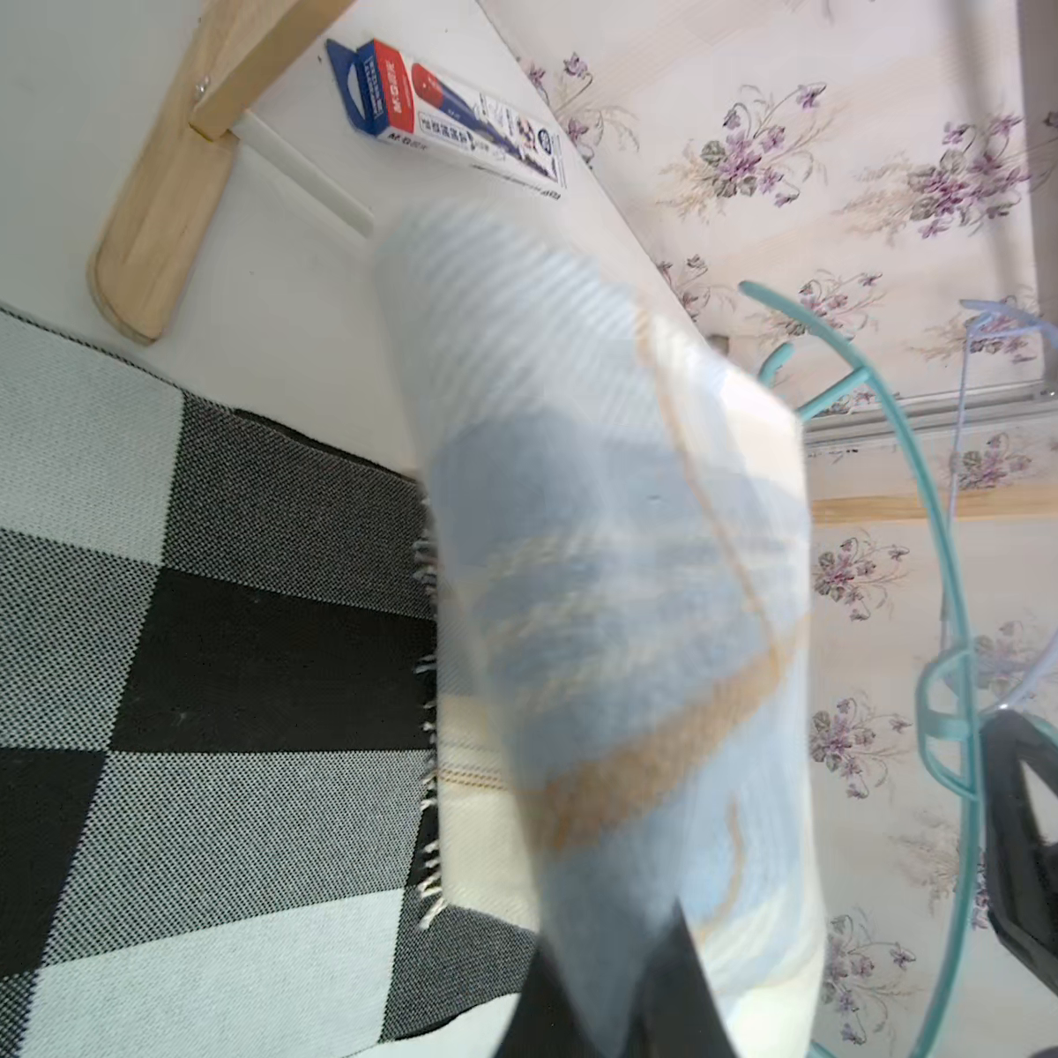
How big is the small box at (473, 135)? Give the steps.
True span ≈ 19.0 cm
Endpoints: (332, 67), (563, 179)
Apparent span = sqrt((563 - 332)^2 + (179 - 67)^2) = 257 px
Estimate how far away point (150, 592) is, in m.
0.257
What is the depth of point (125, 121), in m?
0.265
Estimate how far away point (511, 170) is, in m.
0.453
